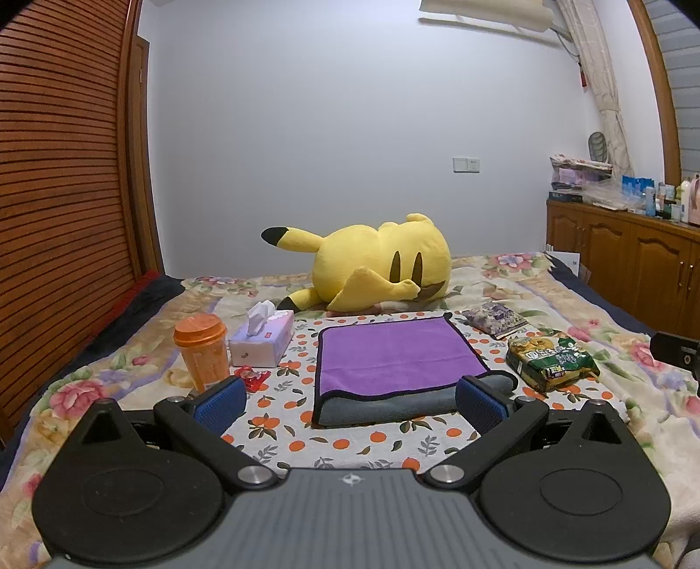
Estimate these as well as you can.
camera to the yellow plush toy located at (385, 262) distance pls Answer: ~86.0cm
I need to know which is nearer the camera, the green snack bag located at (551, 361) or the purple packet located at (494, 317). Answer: the green snack bag
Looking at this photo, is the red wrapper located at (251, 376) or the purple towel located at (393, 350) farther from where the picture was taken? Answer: the purple towel
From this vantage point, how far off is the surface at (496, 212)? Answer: ~188.0cm
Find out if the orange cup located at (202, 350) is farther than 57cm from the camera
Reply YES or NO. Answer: NO
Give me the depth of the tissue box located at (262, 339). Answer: ~57.4cm
